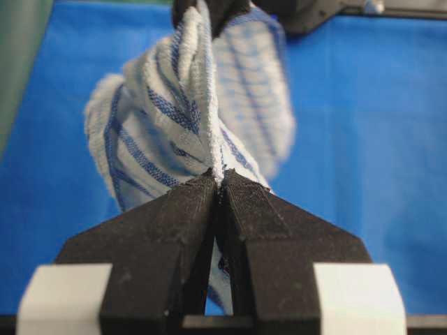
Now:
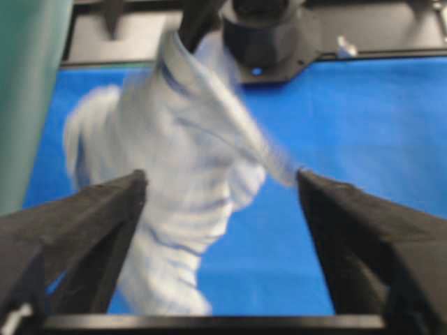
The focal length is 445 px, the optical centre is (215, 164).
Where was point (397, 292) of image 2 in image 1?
on the gripper
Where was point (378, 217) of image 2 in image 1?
on the gripper
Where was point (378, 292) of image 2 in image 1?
on the gripper
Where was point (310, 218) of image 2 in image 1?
on the gripper
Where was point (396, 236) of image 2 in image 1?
on the gripper
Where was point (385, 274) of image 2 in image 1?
on the gripper
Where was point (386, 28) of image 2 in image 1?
out of view
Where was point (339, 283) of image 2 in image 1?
on the gripper
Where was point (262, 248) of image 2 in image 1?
hidden
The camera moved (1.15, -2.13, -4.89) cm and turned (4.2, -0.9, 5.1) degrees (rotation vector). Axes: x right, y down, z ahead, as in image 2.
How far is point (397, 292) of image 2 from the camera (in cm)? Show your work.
Same point in image 1: it moves with the camera, so can't triangulate
Depth ≈ 8.8 cm
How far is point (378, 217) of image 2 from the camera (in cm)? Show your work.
Same point in image 1: it moves with the camera, so can't triangulate
Depth ≈ 10.6 cm
